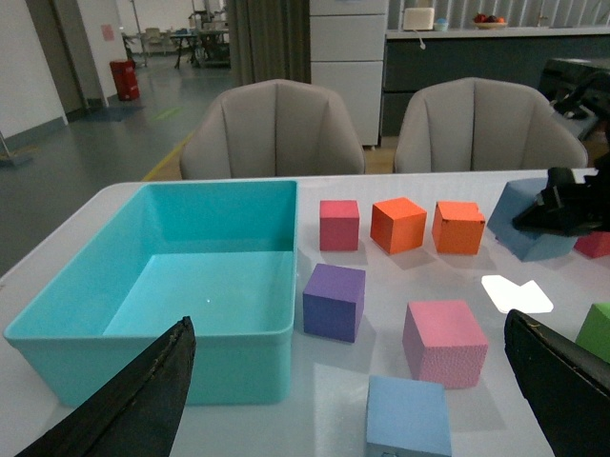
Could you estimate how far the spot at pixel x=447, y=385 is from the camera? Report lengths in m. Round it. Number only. 0.36
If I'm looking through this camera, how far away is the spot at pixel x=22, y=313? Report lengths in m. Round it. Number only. 0.32
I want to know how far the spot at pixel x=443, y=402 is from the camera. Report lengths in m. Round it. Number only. 0.29
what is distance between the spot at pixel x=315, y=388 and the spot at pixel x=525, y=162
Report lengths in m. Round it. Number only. 0.92
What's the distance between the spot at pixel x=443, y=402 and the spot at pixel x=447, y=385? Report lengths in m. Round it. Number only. 0.08
